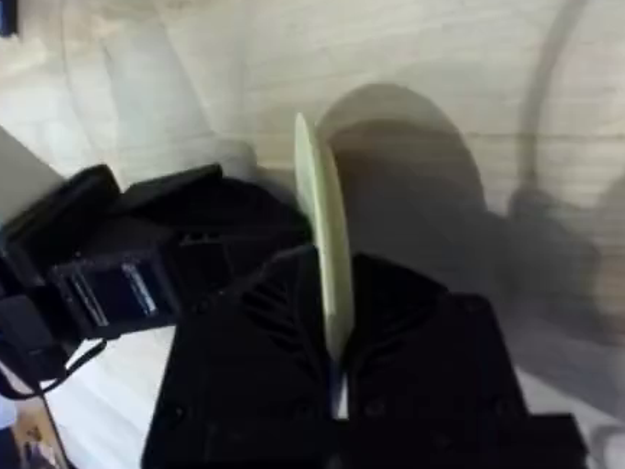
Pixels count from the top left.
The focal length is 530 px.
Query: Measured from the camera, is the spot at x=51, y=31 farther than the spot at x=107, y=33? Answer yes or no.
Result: yes
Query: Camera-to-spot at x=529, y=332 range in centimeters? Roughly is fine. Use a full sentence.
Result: Measured from the camera, the spot at x=529, y=332 is 19 centimetres away.
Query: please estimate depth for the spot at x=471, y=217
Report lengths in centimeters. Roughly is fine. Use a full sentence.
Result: In this image, the depth of the spot at x=471, y=217 is roughly 19 centimetres.
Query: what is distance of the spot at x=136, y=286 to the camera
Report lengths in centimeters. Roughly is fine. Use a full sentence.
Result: The distance between the camera and the spot at x=136, y=286 comes out to 21 centimetres.
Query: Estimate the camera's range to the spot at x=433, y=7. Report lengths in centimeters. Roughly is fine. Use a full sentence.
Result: Relative to the camera, the spot at x=433, y=7 sits at a depth of 17 centimetres.
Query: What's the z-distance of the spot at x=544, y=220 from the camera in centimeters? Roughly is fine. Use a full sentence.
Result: By my estimate, the spot at x=544, y=220 is 17 centimetres from the camera.
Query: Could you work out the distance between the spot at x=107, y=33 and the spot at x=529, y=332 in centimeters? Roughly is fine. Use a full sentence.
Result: As the crow flies, the spot at x=107, y=33 to the spot at x=529, y=332 is 30 centimetres.
